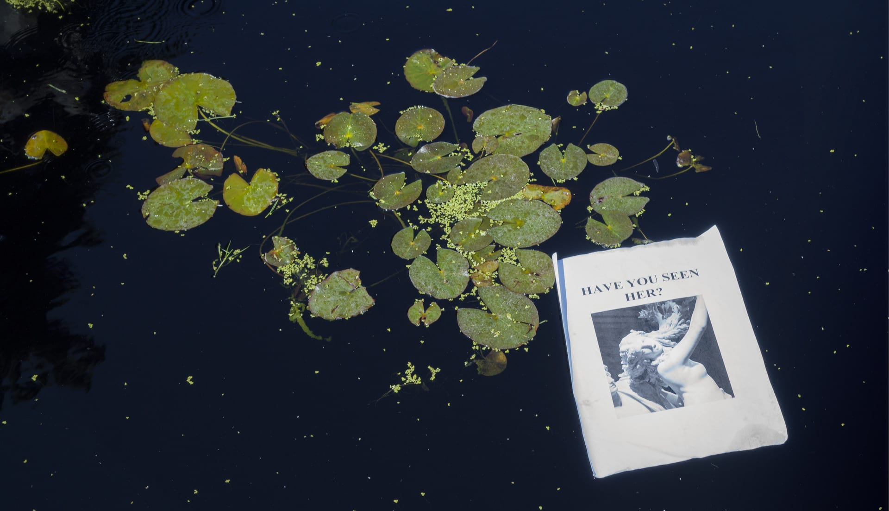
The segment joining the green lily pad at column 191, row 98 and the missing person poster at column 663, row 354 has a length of 68cm.
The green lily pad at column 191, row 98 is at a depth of 82cm.
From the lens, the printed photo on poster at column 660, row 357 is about 73cm away.
